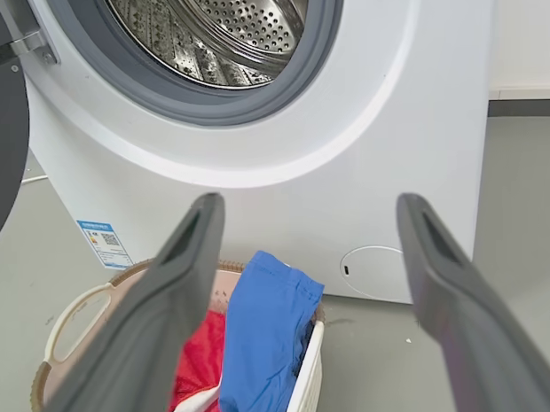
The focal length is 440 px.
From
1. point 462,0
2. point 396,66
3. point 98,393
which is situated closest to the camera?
point 98,393

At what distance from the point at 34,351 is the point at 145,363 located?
784 millimetres

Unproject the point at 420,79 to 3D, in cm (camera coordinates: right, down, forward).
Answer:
(13.6, -11.9, 39.9)

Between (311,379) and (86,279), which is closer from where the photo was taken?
(311,379)

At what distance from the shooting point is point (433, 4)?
354 millimetres

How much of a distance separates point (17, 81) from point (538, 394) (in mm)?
593

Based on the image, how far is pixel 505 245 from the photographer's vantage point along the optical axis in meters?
0.705

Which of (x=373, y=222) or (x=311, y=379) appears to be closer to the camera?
(x=311, y=379)

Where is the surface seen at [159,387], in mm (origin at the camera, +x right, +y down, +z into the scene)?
(-19, 30, 76)

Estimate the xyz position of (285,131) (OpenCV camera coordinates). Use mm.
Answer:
(11, -87, 510)

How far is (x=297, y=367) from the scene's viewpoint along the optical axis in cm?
45.8

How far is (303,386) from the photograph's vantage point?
0.414m

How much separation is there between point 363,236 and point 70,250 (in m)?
0.649

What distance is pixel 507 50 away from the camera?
890 mm

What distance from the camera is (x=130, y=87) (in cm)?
54.5

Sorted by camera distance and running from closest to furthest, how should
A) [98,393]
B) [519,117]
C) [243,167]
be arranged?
[98,393], [243,167], [519,117]

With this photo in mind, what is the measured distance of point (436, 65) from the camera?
38.6cm

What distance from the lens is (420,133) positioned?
17.17 inches

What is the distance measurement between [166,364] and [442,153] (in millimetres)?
421

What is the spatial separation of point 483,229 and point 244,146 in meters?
0.458

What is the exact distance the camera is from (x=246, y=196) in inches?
22.55

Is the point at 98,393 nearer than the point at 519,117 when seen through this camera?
Yes

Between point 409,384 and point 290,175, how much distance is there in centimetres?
31.0
